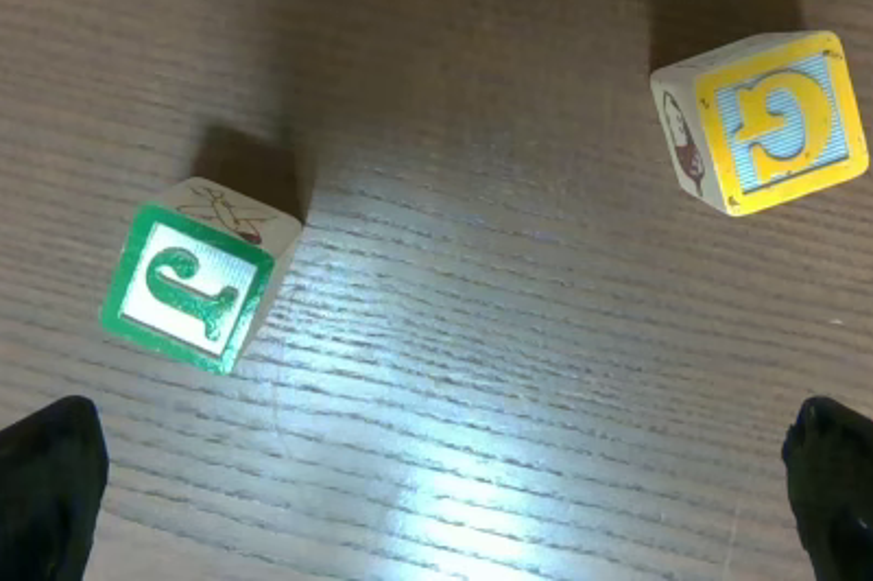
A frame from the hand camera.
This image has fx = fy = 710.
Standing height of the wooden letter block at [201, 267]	3.1 centimeters
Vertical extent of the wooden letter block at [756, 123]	3.0 centimeters
